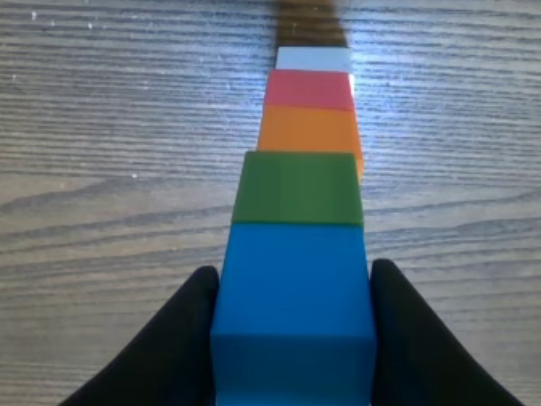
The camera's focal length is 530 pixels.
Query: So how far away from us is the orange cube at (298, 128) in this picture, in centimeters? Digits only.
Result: 14
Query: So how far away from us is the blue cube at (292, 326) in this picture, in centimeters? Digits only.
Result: 8
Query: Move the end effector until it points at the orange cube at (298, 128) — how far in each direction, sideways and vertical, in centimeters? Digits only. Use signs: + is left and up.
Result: (0, 1)
